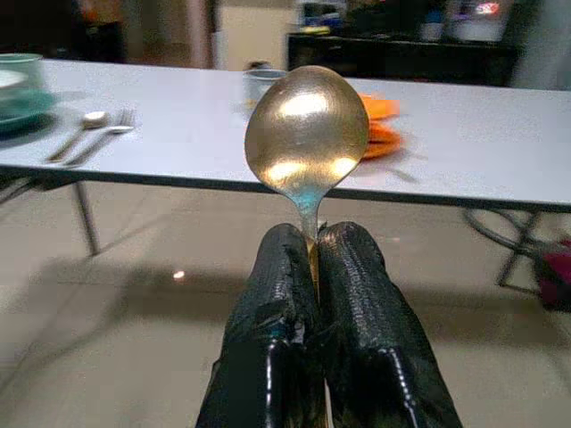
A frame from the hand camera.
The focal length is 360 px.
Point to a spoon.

(x=306, y=135)

